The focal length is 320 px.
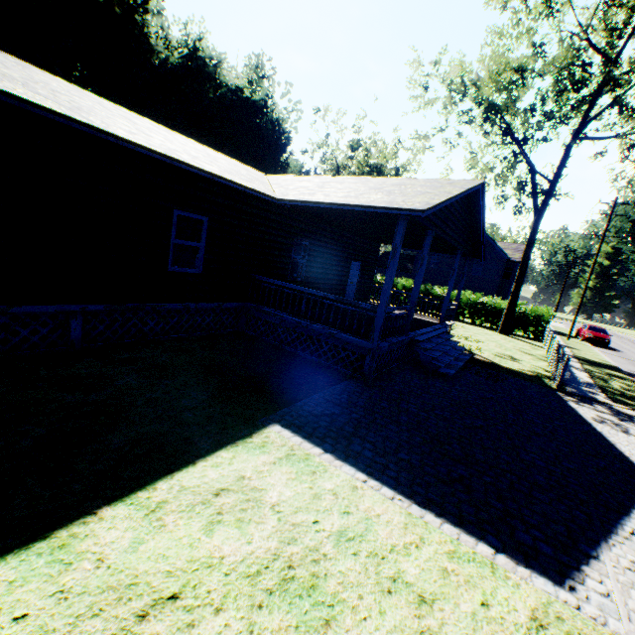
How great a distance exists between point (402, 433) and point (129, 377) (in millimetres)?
5558

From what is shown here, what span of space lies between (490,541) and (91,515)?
15.2ft

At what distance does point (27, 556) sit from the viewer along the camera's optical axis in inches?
111

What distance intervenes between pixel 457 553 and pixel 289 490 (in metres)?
2.12

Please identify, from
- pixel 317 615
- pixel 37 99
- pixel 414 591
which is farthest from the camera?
pixel 37 99

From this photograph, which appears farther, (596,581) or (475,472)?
(475,472)

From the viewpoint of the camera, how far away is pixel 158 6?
31.8m

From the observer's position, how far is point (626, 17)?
15750 millimetres

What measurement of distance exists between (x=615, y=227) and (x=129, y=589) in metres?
96.3

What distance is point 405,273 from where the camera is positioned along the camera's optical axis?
4231cm

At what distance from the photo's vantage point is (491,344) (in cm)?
1839

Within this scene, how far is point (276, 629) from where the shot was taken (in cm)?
262

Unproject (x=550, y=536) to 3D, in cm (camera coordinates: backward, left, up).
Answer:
(-425, -311, -293)

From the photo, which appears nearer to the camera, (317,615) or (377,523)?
(317,615)

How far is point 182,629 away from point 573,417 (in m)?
10.5

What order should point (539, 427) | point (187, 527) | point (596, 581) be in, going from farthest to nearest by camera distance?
point (539, 427) > point (596, 581) > point (187, 527)

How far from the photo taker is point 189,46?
3303 centimetres

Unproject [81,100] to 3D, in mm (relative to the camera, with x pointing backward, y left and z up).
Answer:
(-7527, 5587, 5140)

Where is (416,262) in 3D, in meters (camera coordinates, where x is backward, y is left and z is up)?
(-41.44, -12.88, 7.19)

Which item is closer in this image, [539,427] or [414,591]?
[414,591]

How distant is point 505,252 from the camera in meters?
36.7

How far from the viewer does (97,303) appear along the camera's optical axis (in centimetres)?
725

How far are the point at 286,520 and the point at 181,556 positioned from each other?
3.77 feet
